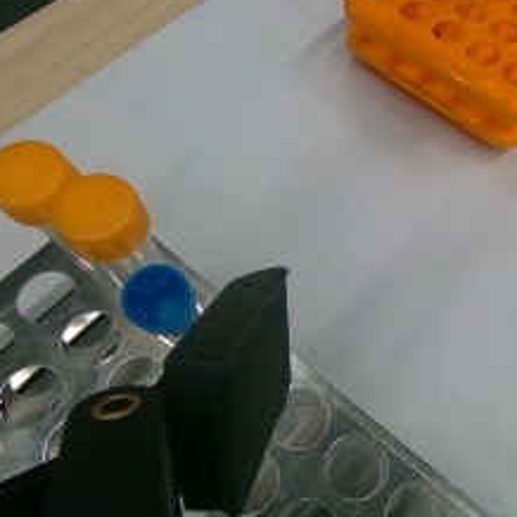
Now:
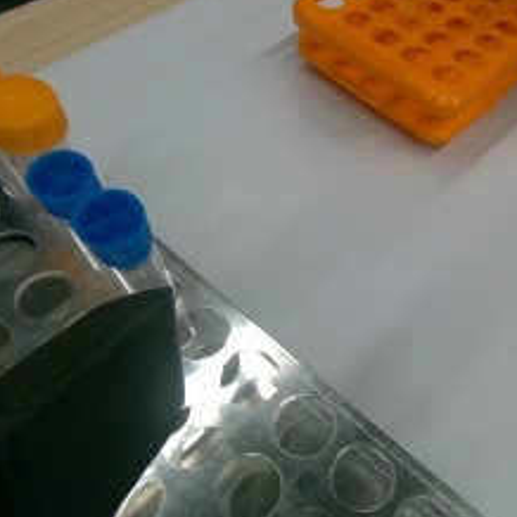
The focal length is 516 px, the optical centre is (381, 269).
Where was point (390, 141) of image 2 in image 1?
[452, 143]
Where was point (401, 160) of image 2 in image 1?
[466, 165]
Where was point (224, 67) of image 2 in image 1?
[269, 67]
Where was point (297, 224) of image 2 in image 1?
[363, 246]
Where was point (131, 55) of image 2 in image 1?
[171, 60]
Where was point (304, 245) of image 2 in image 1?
[372, 270]
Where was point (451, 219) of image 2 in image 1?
out of view
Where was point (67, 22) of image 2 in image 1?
[98, 20]
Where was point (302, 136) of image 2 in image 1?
[359, 144]
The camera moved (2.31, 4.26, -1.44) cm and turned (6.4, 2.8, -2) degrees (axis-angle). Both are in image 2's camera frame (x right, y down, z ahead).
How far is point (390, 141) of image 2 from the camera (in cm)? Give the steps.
Match in image 1: (452, 143)
Lens distortion: small
With the camera's turn undone = (452, 143) rotated by (-6.4, -2.8, 2) degrees = (429, 205)
Disparity in y = 205 − 141 = 64 px
Pixels from centre = 205 − 269 = -64 px
Depth = (focal length × move down − pixels from centre × move ahead) / disparity = (516 × 4.26 − (-64) × (-1.44)) / 64 = (2198.16 − 92.16) / 64 = 2106 / 64 = 32.9 cm
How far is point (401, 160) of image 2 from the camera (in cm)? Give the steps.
Match in image 1: (466, 165)
Lens distortion: small
With the camera's turn undone = (466, 165) rotated by (-6.4, -2.8, 2) degrees = (442, 227)
Disparity in y = 227 − 160 = 67 px
Pixels from centre = 227 − 269 = -42 px
Depth = (focal length × move down − pixels from centre × move ahead) / disparity = (516 × 4.26 − (-42) × (-1.44)) / 67 = (2198.16 − 60.48) / 67 = 2137.68 / 67 = 31.9 cm
